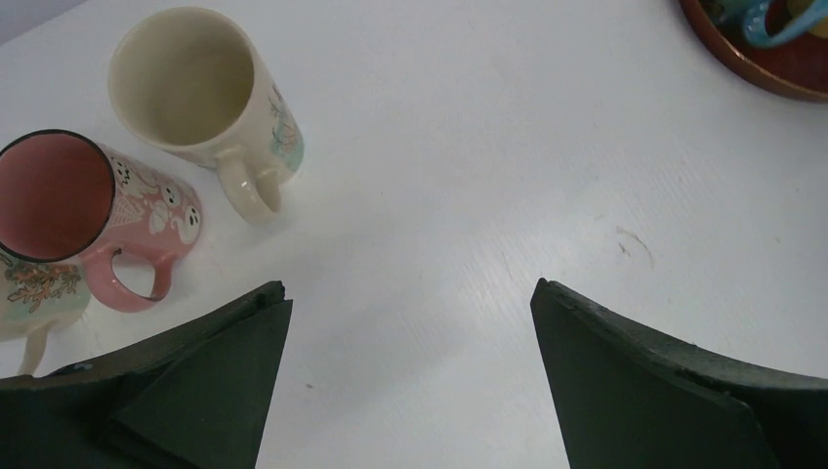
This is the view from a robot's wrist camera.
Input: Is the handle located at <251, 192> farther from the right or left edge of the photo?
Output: Right.
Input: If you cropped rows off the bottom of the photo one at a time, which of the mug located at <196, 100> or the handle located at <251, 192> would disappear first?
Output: The handle.
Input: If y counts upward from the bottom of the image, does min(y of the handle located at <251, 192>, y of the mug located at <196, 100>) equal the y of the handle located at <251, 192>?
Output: Yes.
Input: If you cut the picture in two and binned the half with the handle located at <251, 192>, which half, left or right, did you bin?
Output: Left.
